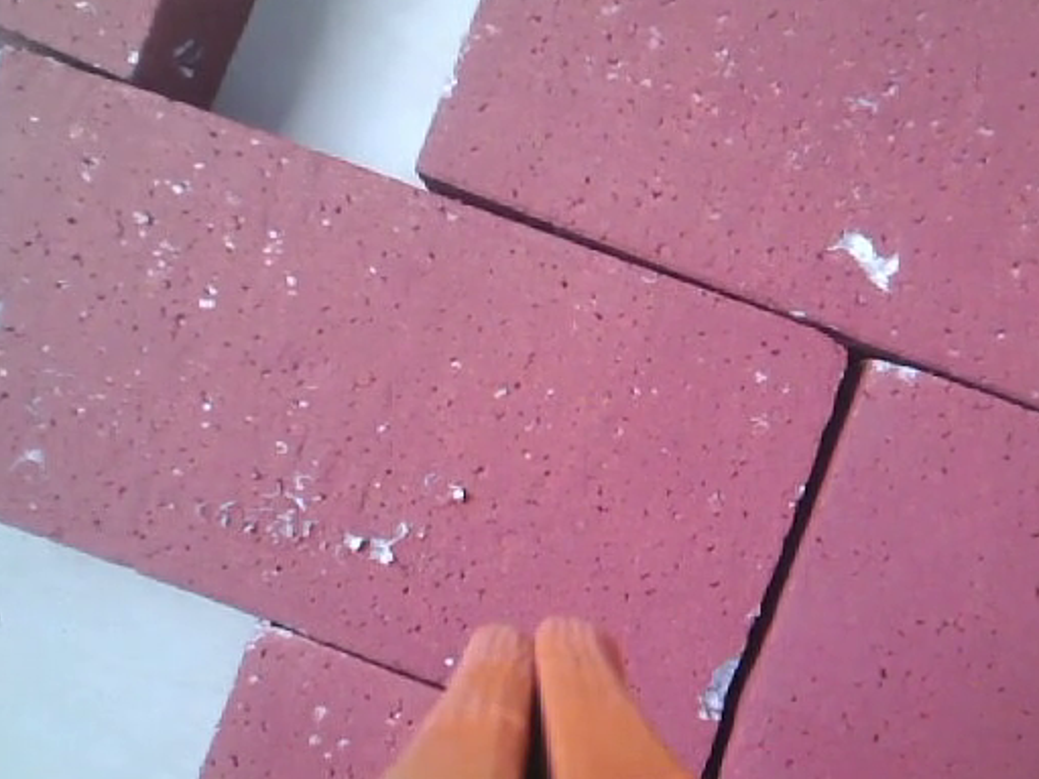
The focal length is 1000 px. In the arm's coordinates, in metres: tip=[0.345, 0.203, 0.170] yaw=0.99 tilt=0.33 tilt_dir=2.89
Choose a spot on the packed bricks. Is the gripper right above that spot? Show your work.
Packed bricks: pixel (367, 375)
Where the gripper would land: (592, 533)
Error right in the picture: about -0.060 m
Error up in the picture: about 0.040 m
Picture right, in the arm's axes = (cos(yaw), sin(yaw)) = (cos(0.99), sin(0.99)) = (0.549, 0.836)
Picture up, in the arm's axes = (-sin(yaw), cos(yaw)) = (-0.836, 0.549)
Move = error right * picture right + error up * picture up = -0.060 * (0.549, 0.836) + 0.040 * (-0.836, 0.549) = (-0.066, -0.028) m
Target = tip + move = (0.345, 0.203) + (-0.066, -0.028) = (0.279, 0.175) m
Distance to move = sqrt((-0.066)^2 + (-0.028)^2) = 0.072 m
Lined up (within 0.02 m)? 0.072 >= 0.02, so no
